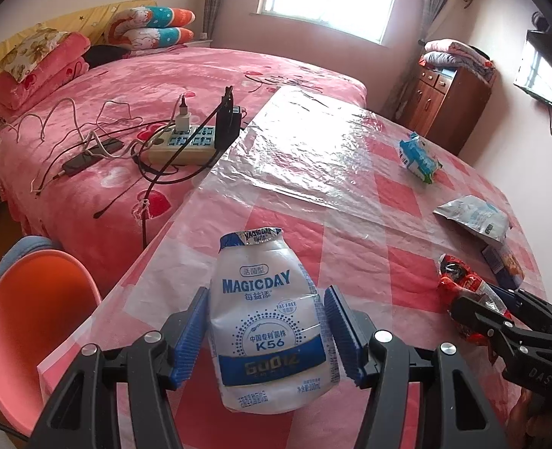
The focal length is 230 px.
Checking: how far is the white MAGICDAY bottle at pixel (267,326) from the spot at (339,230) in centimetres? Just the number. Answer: 10.7
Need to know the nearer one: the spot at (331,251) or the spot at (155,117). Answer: spot at (331,251)
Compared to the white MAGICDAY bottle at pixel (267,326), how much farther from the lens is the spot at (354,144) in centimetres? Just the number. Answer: 20.0
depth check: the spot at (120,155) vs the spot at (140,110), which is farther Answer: spot at (140,110)
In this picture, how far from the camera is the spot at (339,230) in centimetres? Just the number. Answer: 17.9
